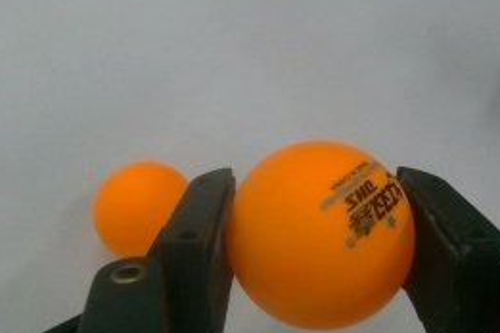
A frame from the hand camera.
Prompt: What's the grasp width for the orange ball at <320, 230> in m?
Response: 0.034 m

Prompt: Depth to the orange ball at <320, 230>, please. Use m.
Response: 0.065 m

